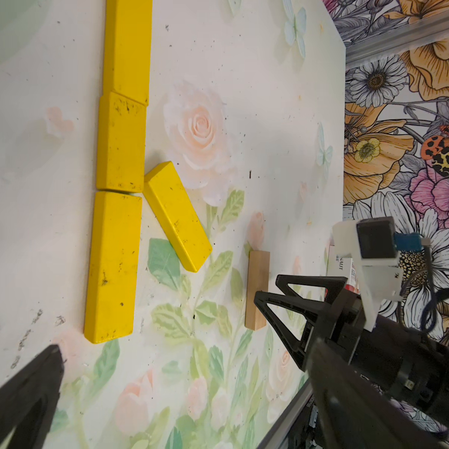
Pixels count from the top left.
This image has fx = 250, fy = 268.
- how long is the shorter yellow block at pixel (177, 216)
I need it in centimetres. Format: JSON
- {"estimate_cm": 9.0}
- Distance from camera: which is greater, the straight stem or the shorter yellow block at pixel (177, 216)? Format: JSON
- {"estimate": "shorter yellow block"}
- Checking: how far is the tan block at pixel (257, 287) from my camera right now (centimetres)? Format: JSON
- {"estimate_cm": 30.3}
